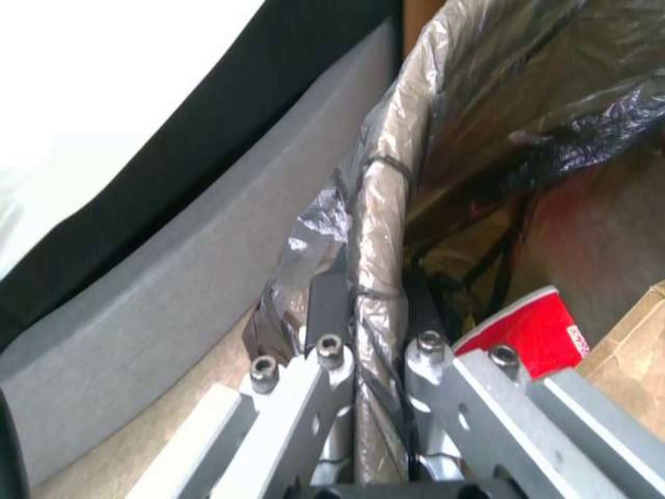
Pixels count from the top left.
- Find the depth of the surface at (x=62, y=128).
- Roughly 0.298 metres from the viewpoint.
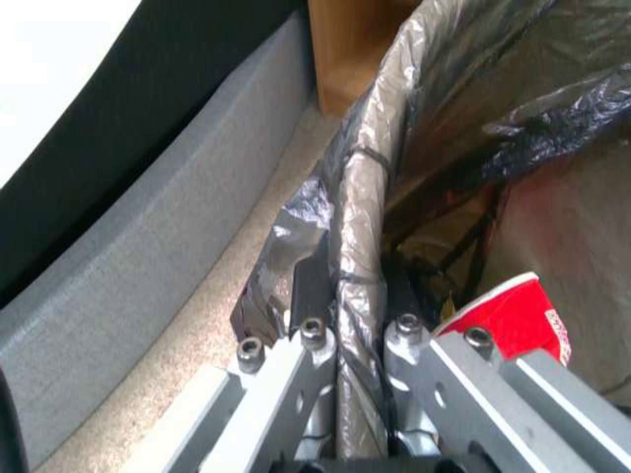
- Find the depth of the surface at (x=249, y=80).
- Roughly 0.557 metres from the viewpoint.
